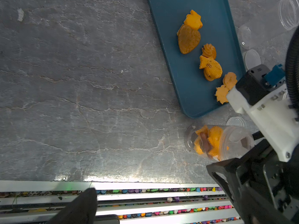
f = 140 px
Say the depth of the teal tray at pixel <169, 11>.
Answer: 30.7 cm.
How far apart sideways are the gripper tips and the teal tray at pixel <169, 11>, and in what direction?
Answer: Right 0.9 cm.
